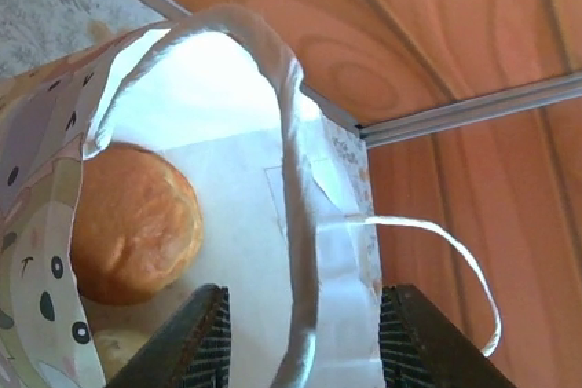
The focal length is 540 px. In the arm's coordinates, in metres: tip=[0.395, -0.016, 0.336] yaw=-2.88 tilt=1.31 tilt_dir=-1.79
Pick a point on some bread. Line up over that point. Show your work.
Bread: at (136, 241)
Going straight down, the gripper lands at: (50, 346)
Offset right in the picture: about 0.107 m
Offset up in the picture: about 0.079 m
Picture right, in the arm's axes = (cos(yaw), sin(yaw)) = (cos(-2.88), sin(-2.88)) = (-0.966, -0.259)
Picture up, in the arm's axes = (-sin(yaw), cos(yaw)) = (0.259, -0.966)
Move = offset right * picture right + offset up * picture up = 0.107 * (-0.966, -0.259) + 0.079 * (0.259, -0.966) = (-0.083, -0.104) m
New position = tip + move = (0.395, -0.016) + (-0.083, -0.104) = (0.312, -0.120) m
Distance to move = sqrt((-0.083)^2 + (-0.104)^2) = 0.133 m
Lined up to begin with (within 0.02 m)? 0.133 >= 0.02, so no
